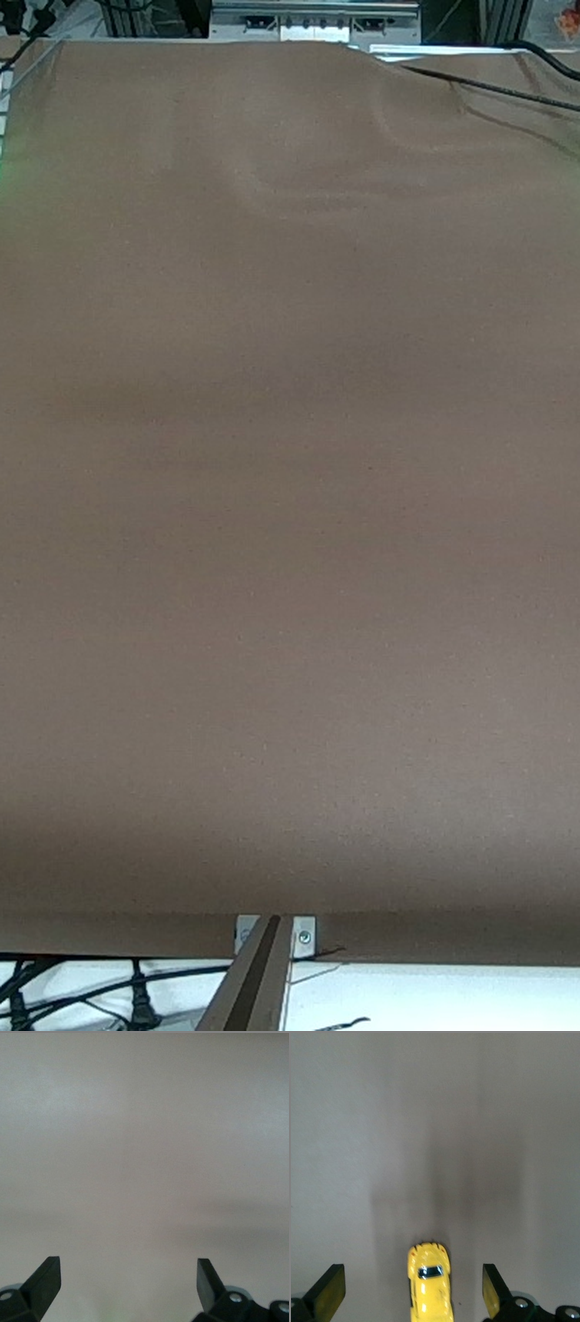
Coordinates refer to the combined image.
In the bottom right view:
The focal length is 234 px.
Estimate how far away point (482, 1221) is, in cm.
26.0
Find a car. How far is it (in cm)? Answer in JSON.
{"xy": [431, 1283], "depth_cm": 22.4}
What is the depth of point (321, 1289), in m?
0.119
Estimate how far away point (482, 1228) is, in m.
0.261
